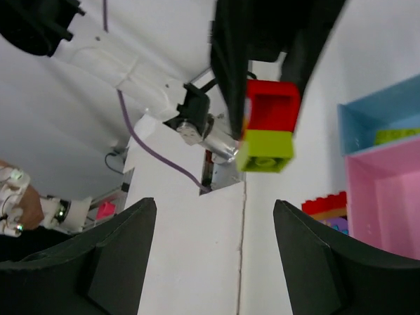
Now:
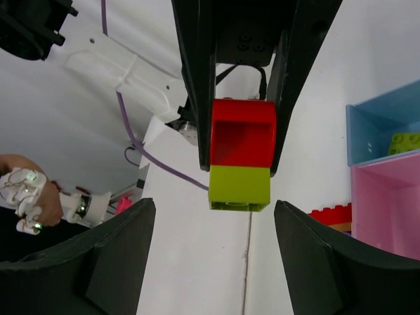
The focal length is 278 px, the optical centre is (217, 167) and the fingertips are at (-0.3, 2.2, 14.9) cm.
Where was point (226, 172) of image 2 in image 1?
[259, 134]
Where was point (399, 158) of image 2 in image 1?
[386, 147]
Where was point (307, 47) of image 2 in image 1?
[318, 40]
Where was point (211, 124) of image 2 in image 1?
[246, 98]
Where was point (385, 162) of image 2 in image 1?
[374, 151]
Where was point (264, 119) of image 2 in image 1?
[289, 93]
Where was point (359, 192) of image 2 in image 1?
[352, 180]
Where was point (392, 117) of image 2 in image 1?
[375, 116]
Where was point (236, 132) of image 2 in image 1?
[265, 104]
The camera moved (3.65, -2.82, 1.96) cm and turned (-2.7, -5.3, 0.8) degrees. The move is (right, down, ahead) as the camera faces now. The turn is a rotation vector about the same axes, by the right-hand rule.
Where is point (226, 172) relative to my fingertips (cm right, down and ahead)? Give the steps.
In image 1: (259, 134)
Lens distortion: small
Without the rotation = (259, 134) rotated by (2.7, 5.3, -0.8) degrees = (286, 119)
Parallax in x = 286 - 226 = 60 px
Pixels from centre = 286 - 217 = 69 px
Depth = (focal length * move right - pixels from centre * move ahead) / parallax = (278 * 3.65 - 69 * 1.96) / 60 = (1014.7 - 135.24) / 60 = 879.46 / 60 = 14.7 cm
Right of the camera = (x - centre x) * depth / focal length = (226 - 217) * 14.7 / 278 = 0.5 cm
Down from the camera = (y - centre y) * depth / focal length = (172 - 167) * 14.7 / 278 = 0.3 cm
From the fingertips = (right, down, depth) - fingertips = (0.5, 0.3, 14.7) - (-0.3, 2.2, 14.9) = (0.8, -1.9, -0.2) cm
Is that point where the fingertips would close? maybe
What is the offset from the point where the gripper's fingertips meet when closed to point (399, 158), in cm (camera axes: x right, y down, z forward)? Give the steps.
In image 1: (386, 147)
Lens distortion: small
Without the rotation = (386, 147) rotated by (2.7, 5.3, -0.8) degrees = (424, 129)
Parallax in y = 129 - 158 = -29 px
Pixels from centre = 129 - 167 = -38 px
Depth = (focal length * move down - pixels from centre * move ahead) / parallax = (278 * (-2.82) - (-38) * 1.96) / (-29) = (-783.96 - (-74.48)) / (-29) = -709.48 / (-29) = 24.5 cm
Right of the camera: about 16.2 cm
Down from the camera: about -0.8 cm
From the fingertips = (right, down, depth) - fingertips = (16.2, -0.8, 24.5) - (-0.3, 2.2, 14.9) = (16.5, -3.0, 9.6) cm
Is that point where the fingertips would close? no
